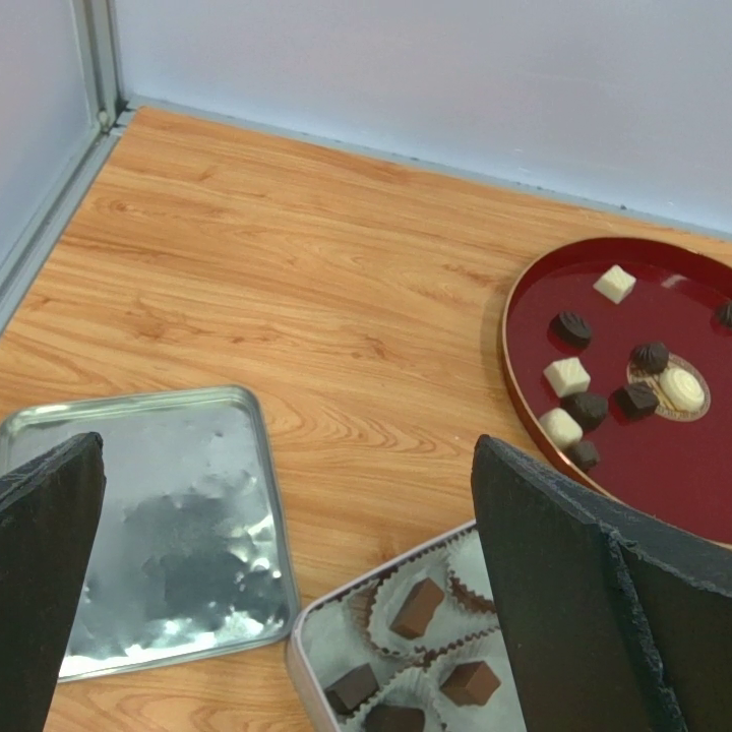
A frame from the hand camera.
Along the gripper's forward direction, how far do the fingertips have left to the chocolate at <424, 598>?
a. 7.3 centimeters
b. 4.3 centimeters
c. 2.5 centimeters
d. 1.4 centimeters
a
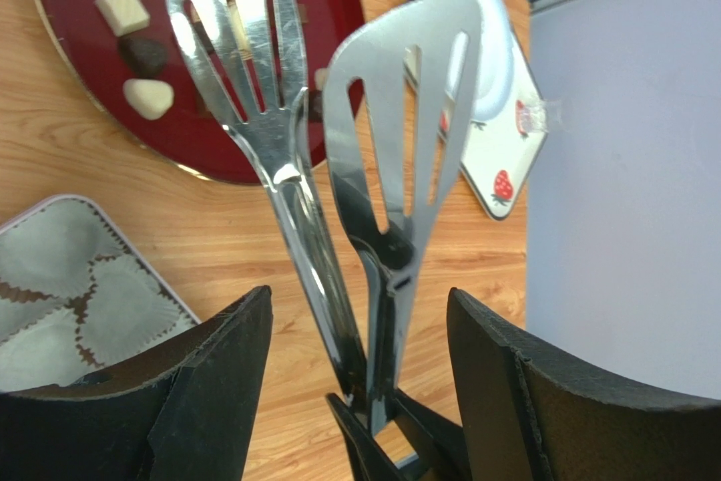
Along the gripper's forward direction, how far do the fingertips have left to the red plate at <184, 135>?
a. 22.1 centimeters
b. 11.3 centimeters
a
